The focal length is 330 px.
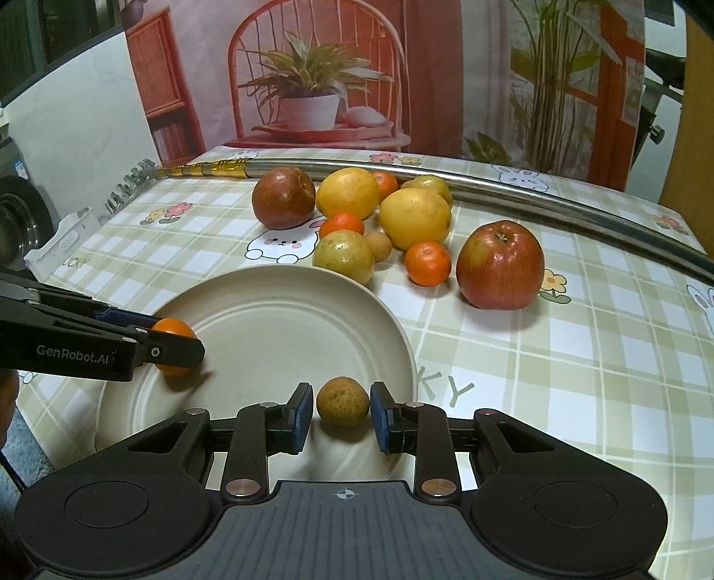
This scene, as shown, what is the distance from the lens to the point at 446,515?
4.9 cm

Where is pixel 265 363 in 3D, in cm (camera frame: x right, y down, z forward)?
(-5.1, 3.3, 21.4)

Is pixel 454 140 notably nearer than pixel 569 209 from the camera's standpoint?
No

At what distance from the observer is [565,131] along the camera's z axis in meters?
0.484

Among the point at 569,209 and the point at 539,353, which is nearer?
the point at 539,353

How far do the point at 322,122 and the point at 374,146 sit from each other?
13.1 cm

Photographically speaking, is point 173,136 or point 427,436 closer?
point 427,436

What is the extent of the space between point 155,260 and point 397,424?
33.4cm

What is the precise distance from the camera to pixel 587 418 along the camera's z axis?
159mm

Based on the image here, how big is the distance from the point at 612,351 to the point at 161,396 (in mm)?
324

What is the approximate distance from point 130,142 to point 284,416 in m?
1.456

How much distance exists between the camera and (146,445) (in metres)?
0.071

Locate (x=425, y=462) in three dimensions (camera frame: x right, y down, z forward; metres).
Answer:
(0.018, 0.033, 0.067)

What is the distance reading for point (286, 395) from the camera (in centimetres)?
19.6

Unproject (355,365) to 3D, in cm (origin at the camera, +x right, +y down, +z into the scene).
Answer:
(0.8, 3.2, 20.2)

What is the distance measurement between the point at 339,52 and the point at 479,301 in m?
0.617

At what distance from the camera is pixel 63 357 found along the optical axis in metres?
0.093

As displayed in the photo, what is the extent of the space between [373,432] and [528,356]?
0.118 metres

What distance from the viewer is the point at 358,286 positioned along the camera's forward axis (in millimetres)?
218

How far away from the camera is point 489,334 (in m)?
0.215

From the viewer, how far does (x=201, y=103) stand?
2.240 ft

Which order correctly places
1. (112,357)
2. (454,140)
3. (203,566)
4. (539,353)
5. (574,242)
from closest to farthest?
1. (203,566)
2. (112,357)
3. (539,353)
4. (574,242)
5. (454,140)

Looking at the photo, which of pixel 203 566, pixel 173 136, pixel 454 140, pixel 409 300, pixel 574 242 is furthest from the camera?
pixel 173 136
